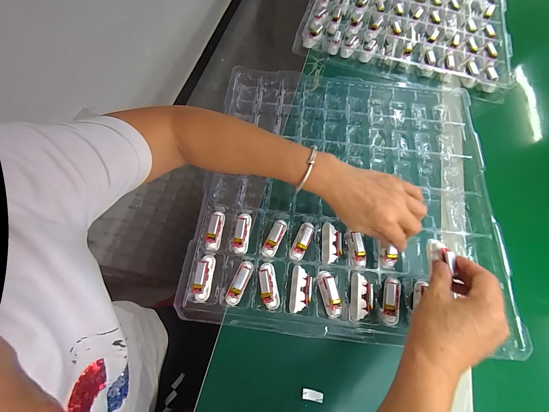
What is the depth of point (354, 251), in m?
0.343
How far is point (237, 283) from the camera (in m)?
0.321
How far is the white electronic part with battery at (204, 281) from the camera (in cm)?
33.5
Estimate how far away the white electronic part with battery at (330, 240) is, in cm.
36.0
